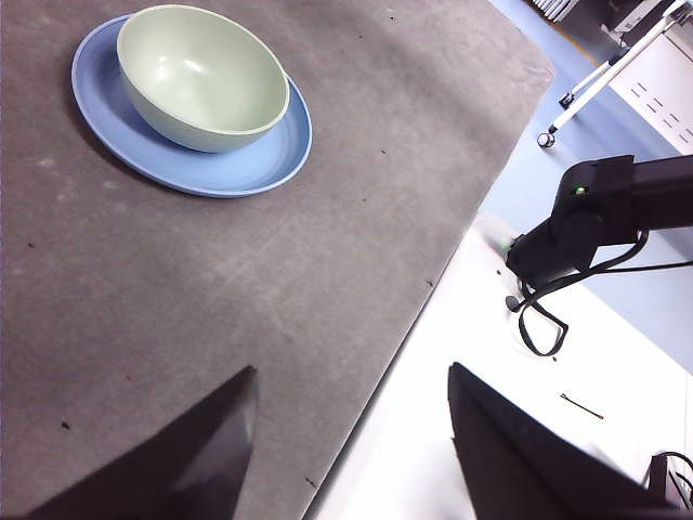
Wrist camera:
(1) To slide the bowl at <203, 80> toward the centre of the photo, which side of it should you push on, left or right?
Solution: left
(2) With the gripper at the image centre, which of its sides is more likely to bump the bowl at <203, 80>, left or right?
Solution: left
